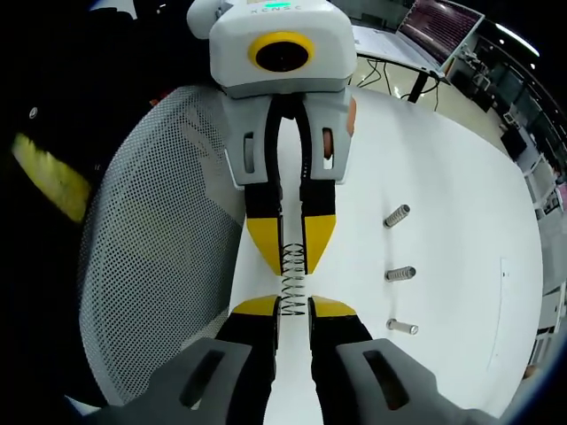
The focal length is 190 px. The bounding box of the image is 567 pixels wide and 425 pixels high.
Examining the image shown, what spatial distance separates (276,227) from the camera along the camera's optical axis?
12.0 centimetres

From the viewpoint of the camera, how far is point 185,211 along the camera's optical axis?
20.7 centimetres

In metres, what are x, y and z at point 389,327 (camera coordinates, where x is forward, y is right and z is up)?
(0.195, 0.132, -0.149)

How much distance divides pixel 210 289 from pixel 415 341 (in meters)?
0.311

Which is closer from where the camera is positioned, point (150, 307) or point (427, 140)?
point (150, 307)

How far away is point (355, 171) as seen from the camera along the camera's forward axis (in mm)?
290

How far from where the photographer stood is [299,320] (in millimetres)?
209

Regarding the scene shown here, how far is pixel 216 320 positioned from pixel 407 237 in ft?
1.026

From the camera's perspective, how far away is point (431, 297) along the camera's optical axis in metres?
0.208

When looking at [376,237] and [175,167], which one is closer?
[175,167]

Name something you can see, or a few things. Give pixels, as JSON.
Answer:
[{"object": "small metal spring", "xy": [292, 278]}]

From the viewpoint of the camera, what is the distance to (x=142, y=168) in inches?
5.91

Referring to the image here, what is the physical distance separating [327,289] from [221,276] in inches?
6.06

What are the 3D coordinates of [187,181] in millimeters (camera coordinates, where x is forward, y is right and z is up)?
(206, -129, 43)

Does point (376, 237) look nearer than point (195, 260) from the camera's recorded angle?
No

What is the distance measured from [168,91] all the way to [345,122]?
8.33 inches

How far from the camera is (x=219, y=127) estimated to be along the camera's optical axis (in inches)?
9.28

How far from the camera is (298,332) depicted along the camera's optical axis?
0.203 meters
